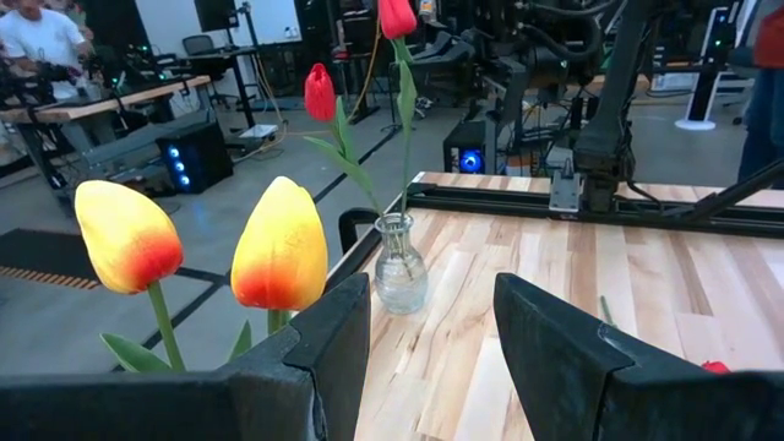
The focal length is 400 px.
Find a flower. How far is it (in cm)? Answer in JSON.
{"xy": [129, 233], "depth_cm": 14.4}
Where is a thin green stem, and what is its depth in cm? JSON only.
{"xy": [156, 293], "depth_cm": 15.3}
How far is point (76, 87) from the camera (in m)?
2.840
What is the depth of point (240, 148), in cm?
409.4
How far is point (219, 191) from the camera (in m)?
3.321
